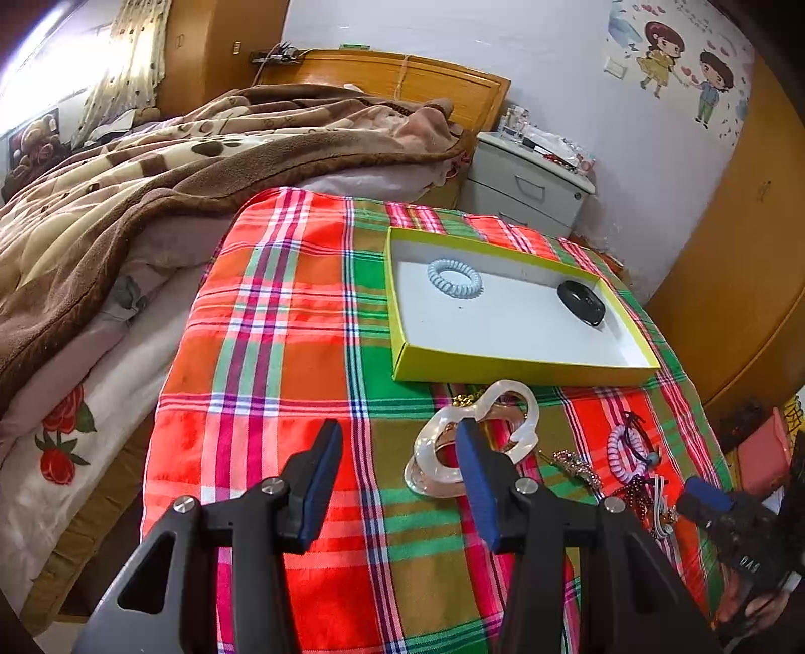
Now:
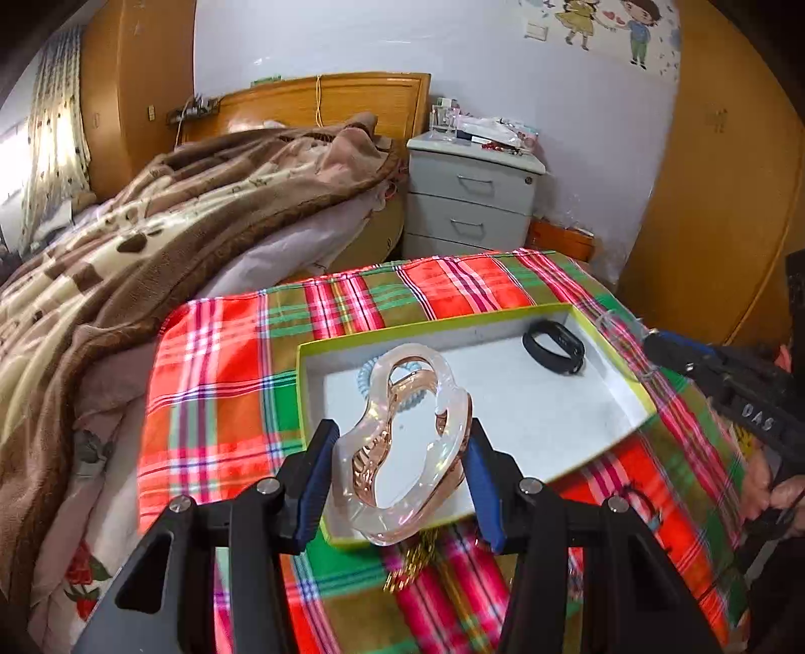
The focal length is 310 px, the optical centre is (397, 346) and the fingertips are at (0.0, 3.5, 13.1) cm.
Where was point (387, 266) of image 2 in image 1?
[455, 212]
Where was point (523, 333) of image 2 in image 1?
[558, 285]
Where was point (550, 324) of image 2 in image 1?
[581, 286]
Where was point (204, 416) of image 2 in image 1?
[285, 260]
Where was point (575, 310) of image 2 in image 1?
[602, 283]
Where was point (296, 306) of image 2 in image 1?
[378, 213]
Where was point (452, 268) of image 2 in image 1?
[507, 228]
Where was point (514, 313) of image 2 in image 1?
[556, 265]
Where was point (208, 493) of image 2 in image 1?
[275, 314]
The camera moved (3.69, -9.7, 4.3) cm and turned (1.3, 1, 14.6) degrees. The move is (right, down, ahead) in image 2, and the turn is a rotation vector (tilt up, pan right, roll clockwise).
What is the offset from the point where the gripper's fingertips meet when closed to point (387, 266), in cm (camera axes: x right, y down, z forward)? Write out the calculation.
Same point in image 1: (455, 212)
Lens distortion: too large to triangulate
Estimated depth: about 36.3 cm
Right of the camera: about -1.3 cm
Down from the camera: about -9.5 cm
Offset = (right, down, depth) - fingertips = (-1.3, -9.5, 36.3) - (0.0, 3.5, 13.1) = (-1.3, -13.0, 23.2) cm
Between the fingers? no
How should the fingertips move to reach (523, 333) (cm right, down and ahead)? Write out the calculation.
Same point in image 1: (558, 285)
Lens distortion: too large to triangulate
Estimated depth: about 28.6 cm
Right of the camera: about 12.3 cm
Down from the camera: about -1.2 cm
Offset = (right, down, depth) - fingertips = (12.3, -1.2, 28.6) - (0.0, 3.5, 13.1) = (12.3, -4.7, 15.5) cm
Between the fingers? no
